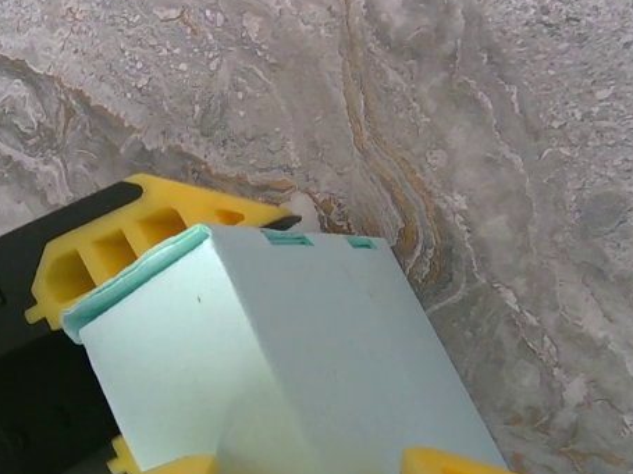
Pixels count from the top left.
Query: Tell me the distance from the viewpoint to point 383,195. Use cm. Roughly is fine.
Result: 18 centimetres
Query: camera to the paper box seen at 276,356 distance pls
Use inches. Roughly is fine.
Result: 4 inches
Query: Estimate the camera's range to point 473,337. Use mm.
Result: 169 millimetres
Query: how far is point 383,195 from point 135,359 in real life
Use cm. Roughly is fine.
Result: 11 centimetres
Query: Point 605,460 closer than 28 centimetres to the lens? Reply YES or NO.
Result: YES
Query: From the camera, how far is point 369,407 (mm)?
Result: 109 millimetres
